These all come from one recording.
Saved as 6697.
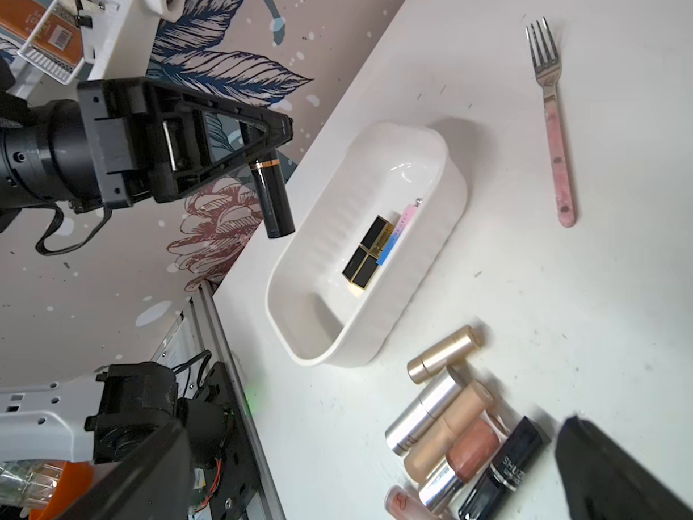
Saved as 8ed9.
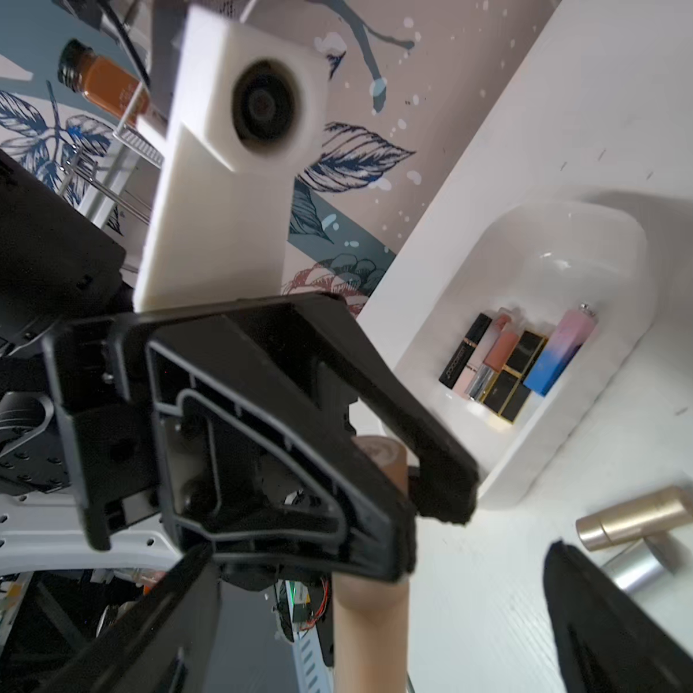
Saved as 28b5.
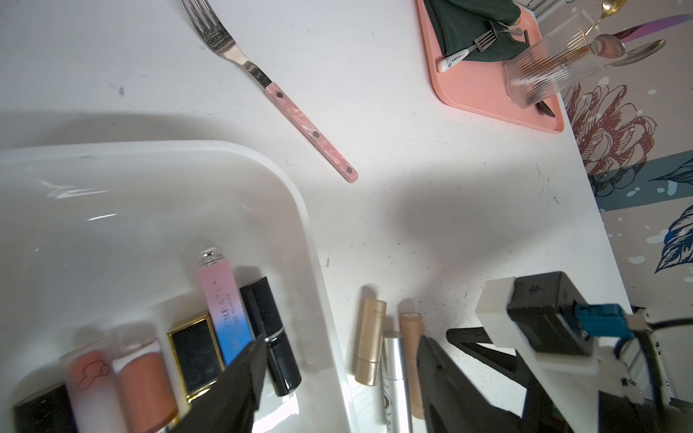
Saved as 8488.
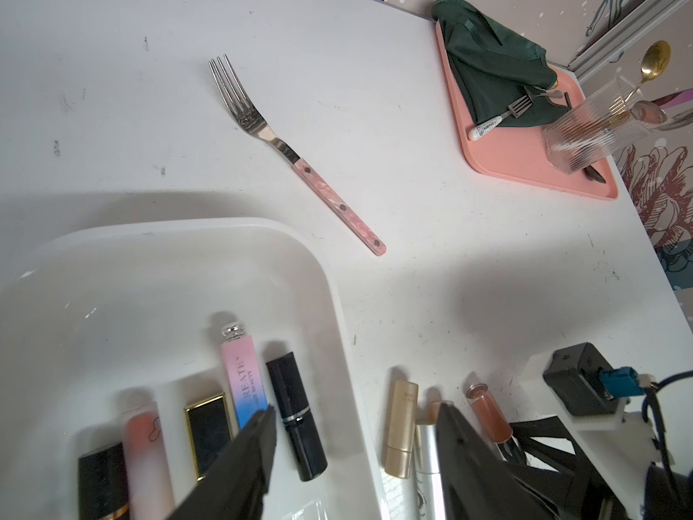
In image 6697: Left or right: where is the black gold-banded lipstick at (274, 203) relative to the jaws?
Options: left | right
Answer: left
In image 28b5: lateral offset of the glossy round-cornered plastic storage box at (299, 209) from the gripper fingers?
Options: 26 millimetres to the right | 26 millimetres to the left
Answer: 26 millimetres to the left
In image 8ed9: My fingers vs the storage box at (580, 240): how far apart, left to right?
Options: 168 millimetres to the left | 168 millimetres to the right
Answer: 168 millimetres to the right
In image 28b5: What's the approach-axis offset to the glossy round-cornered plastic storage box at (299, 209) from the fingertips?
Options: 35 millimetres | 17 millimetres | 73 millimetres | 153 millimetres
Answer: 73 millimetres
